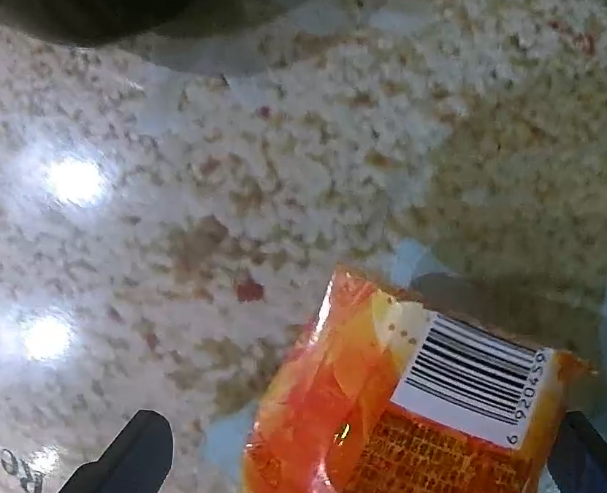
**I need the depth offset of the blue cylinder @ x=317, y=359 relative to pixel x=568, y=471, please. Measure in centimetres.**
I don't see a blue cylinder.

